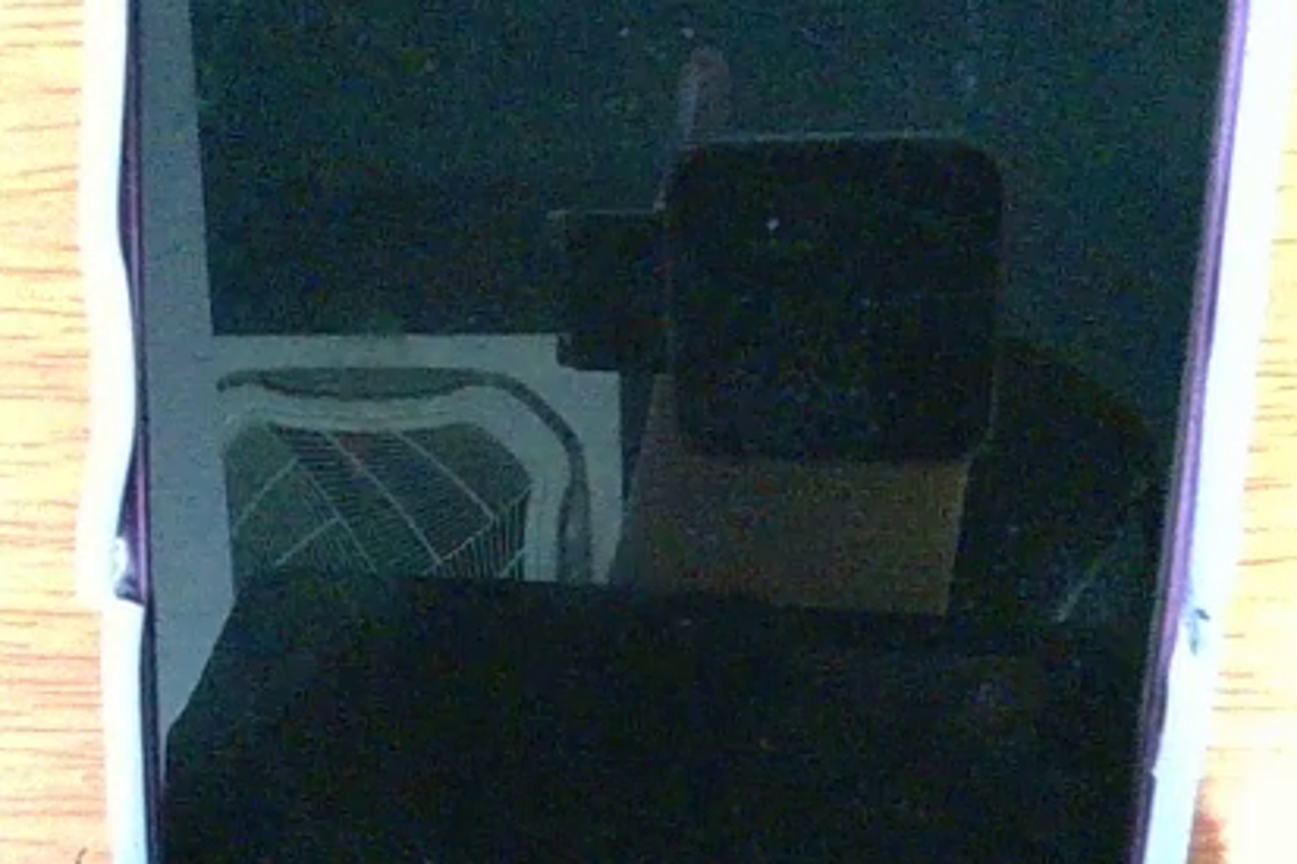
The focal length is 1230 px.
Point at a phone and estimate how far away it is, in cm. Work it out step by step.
Location: (692, 252)
Edges: (95, 527), (1235, 527)
Size in pixels = 1235 - 95 = 1140 px
True size ~ 7.9 cm
Depth = focal length * true size / size in pixels = 1230 * 7.9 / 1140 = 8.5 cm
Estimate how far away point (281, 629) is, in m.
0.088
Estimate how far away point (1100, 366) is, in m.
0.080
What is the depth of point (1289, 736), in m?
0.095
